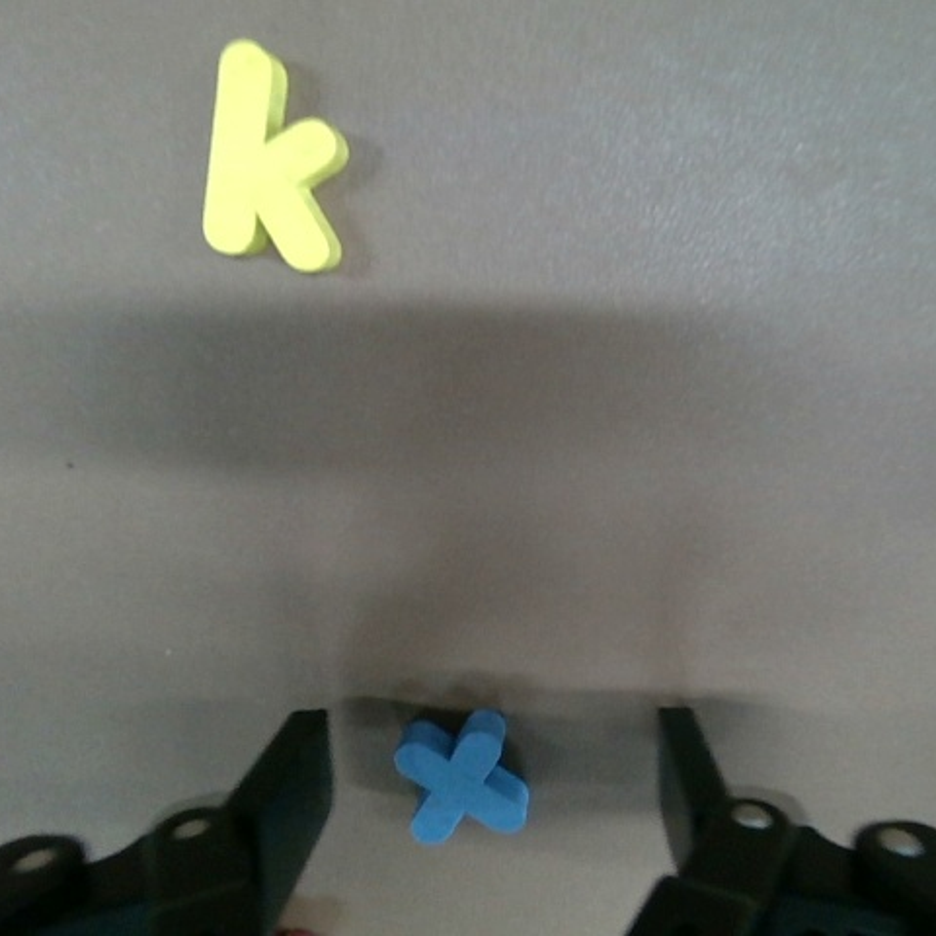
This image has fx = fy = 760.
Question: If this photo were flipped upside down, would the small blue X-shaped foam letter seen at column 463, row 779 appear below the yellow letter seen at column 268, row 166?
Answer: No

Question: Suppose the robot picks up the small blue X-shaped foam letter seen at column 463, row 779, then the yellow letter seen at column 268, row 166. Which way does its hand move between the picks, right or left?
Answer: Left

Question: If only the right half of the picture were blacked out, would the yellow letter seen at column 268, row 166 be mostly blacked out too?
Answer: No

